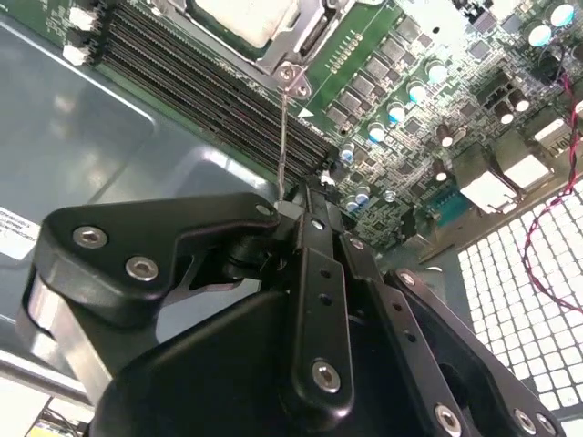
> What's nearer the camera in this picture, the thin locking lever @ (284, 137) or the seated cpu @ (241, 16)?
seated cpu
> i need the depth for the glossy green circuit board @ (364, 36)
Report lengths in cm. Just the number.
16.8
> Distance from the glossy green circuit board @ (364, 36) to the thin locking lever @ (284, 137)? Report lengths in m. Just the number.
0.065
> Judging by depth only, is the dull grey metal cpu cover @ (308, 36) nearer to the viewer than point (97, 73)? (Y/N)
Y
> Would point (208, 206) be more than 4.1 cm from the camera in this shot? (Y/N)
Y
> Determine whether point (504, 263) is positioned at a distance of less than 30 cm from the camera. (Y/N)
Y
